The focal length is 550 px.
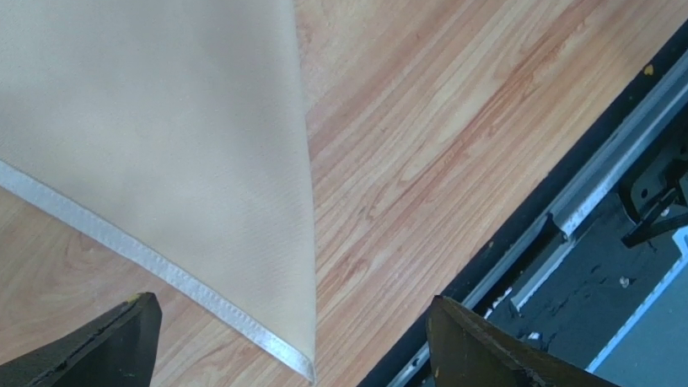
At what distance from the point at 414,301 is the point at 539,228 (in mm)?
105

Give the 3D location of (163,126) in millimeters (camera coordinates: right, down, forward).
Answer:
(-75, -28, 222)

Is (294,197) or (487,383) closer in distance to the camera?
(487,383)

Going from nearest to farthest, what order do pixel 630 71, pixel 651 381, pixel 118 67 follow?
pixel 118 67 < pixel 630 71 < pixel 651 381

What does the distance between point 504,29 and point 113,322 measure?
25.3 cm

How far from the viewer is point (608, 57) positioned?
341 mm

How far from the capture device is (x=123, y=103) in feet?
0.698

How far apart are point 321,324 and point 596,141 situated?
0.211 m

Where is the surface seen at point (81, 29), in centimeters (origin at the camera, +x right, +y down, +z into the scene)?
(-9.7, -6.1, 19.9)

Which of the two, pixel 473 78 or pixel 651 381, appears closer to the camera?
pixel 473 78

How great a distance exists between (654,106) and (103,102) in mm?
340

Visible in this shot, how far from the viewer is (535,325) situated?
0.370 m

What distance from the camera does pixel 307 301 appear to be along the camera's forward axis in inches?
10.93

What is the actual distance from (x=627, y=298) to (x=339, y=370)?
0.233 meters

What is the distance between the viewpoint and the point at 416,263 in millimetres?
309

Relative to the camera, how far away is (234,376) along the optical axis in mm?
269

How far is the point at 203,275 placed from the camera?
246 mm

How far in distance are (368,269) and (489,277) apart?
0.323ft

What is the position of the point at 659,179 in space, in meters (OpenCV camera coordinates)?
(0.207, -0.008, 0.380)

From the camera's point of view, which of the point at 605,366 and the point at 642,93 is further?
the point at 605,366

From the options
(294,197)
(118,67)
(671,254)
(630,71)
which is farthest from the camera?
(671,254)

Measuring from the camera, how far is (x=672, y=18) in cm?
35.9

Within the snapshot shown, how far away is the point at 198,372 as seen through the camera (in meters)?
0.257
